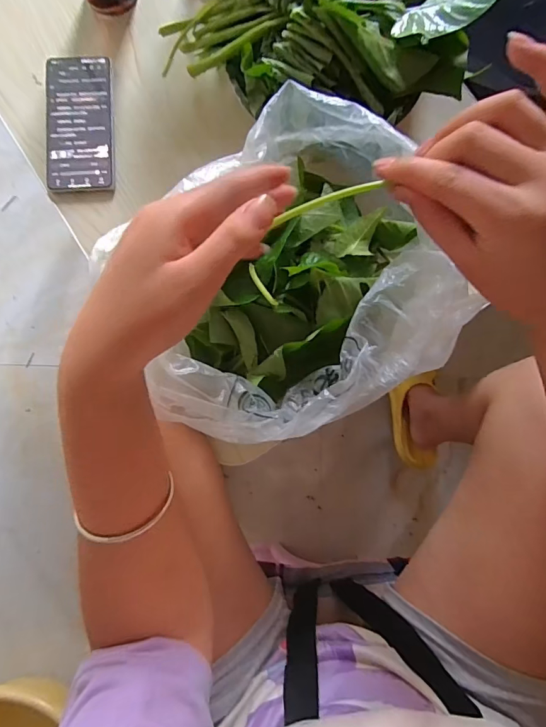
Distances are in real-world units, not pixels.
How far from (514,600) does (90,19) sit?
76.9 cm

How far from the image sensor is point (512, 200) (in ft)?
0.629

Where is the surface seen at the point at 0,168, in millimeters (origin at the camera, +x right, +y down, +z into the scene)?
(-593, -424, 906)

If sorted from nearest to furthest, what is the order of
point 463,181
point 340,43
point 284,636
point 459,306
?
point 463,181 → point 459,306 → point 340,43 → point 284,636

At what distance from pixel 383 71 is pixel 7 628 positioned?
3.600 feet

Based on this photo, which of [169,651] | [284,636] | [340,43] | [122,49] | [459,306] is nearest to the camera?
[169,651]

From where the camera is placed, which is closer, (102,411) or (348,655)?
(102,411)

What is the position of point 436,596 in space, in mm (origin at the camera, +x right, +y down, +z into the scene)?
(169, 241, 431)

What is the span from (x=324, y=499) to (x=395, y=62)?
0.719 meters

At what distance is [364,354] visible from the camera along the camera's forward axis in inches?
12.40

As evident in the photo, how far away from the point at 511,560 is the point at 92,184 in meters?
0.563

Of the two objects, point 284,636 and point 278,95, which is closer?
point 278,95

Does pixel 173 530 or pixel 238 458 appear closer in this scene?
pixel 173 530

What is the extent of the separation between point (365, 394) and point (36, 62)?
0.543 m

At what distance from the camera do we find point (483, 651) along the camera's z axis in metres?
0.384

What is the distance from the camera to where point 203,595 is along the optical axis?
1.074 feet

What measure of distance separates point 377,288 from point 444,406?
48.4cm

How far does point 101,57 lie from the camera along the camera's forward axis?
0.491 m

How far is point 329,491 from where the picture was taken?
845mm

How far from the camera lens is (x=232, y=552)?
1.347ft

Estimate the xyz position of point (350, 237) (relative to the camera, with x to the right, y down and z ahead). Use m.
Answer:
(0.071, -0.116, 0.385)

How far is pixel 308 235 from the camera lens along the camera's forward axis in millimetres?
369

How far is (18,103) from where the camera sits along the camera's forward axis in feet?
1.580
